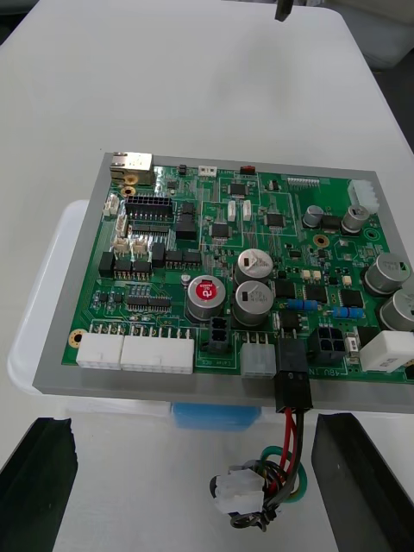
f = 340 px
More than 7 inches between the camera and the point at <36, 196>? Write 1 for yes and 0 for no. 1
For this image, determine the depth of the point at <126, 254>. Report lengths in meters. Along the camera's viewing axis, the point at <126, 254> is 0.186 meters out.
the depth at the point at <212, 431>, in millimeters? The range from the camera to the point at <212, 431> is 283 millimeters.
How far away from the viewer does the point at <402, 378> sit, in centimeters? From the lens, the point at <402, 378> is about 15.6 centimeters away.
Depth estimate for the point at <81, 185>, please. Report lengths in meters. The z-distance from the camera to the point at <81, 185> is 0.444 meters.
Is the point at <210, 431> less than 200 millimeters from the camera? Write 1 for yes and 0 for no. 0
